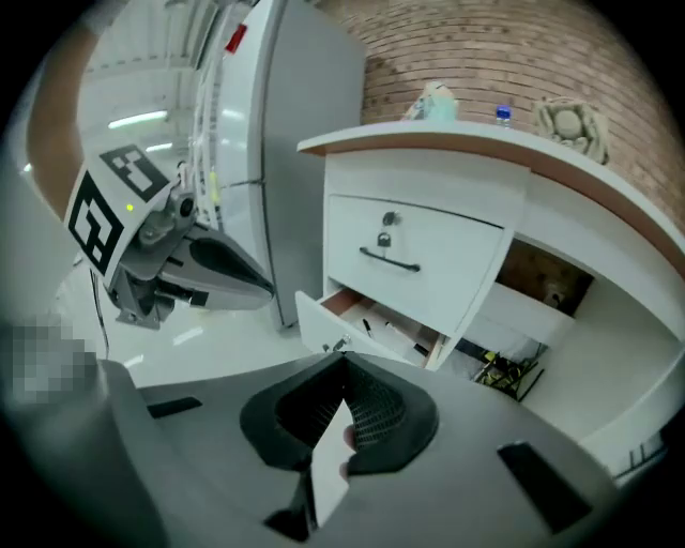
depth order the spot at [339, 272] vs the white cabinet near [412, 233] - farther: the spot at [339, 272]
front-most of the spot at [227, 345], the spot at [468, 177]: the spot at [468, 177]
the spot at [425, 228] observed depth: 8.4 in
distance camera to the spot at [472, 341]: 28.0 in
